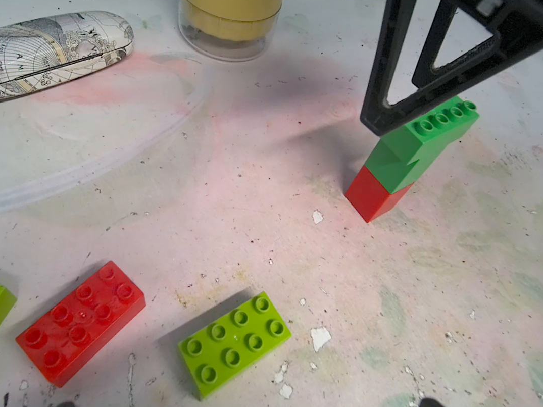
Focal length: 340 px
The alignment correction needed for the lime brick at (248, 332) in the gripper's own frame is 0.1 cm to the right and 6.7 cm down.
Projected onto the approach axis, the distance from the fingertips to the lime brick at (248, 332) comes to 9.1 cm.
